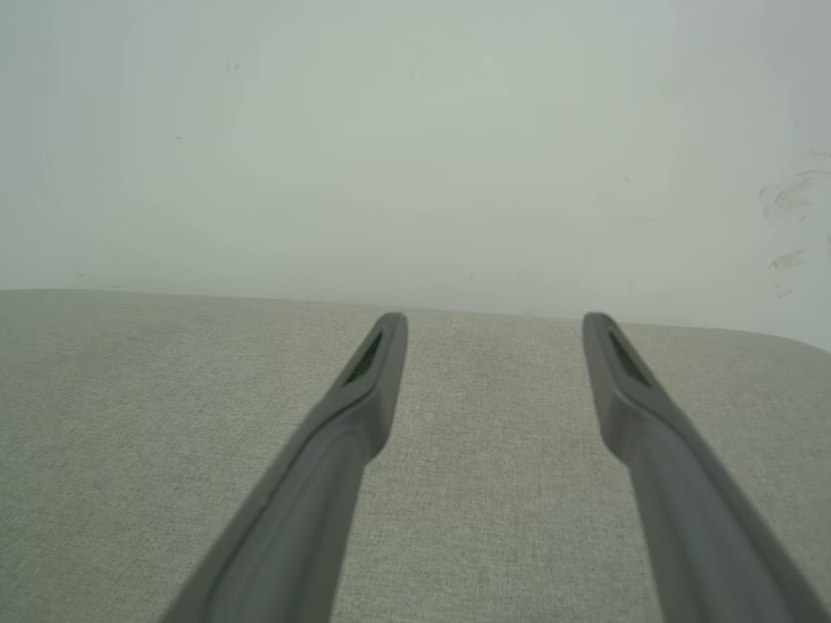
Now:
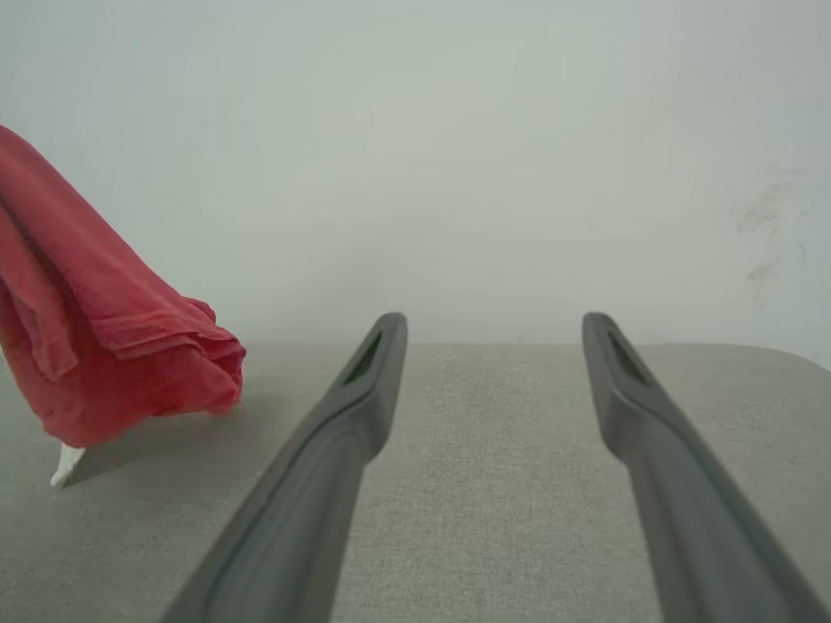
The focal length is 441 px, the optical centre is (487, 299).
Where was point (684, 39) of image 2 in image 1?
[729, 2]
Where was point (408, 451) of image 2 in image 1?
[412, 418]
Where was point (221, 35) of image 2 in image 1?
out of view
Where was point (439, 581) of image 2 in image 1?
[440, 556]
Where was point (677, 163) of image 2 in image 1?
[709, 138]
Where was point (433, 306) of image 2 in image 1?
[440, 272]
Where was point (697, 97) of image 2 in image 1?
[737, 68]
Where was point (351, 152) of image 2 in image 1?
[365, 102]
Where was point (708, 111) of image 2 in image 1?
[747, 83]
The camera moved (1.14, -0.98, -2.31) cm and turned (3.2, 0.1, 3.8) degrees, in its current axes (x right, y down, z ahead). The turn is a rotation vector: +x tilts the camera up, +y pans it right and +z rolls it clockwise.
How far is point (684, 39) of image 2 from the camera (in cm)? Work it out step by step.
Match in image 1: (729, 2)
Lens distortion: too large to triangulate
Depth ~ 53.2 cm
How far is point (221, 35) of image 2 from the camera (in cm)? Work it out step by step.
Match in image 1: out of view, so can't triangulate
Depth ~ 55.7 cm
